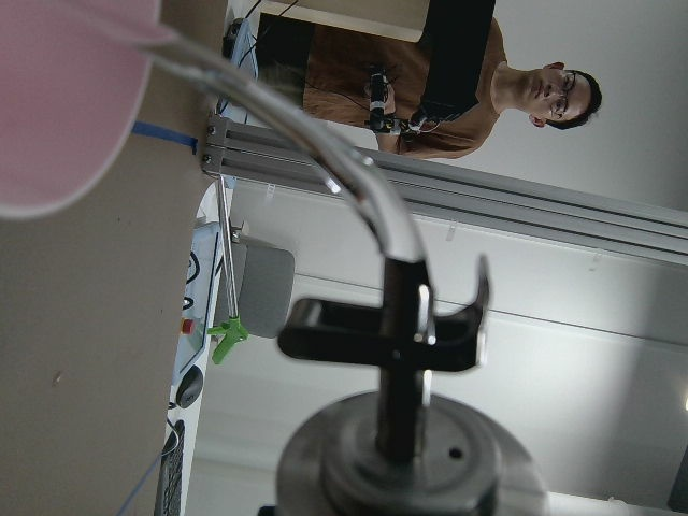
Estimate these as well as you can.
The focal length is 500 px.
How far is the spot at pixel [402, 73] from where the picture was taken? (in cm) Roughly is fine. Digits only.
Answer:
153
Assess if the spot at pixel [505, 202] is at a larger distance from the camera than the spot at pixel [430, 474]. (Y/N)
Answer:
Y.
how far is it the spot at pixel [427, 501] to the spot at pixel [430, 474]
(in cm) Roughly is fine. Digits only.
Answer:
1
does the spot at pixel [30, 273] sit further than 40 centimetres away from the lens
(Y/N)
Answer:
N.
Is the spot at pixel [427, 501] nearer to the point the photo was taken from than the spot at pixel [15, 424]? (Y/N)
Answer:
Y.
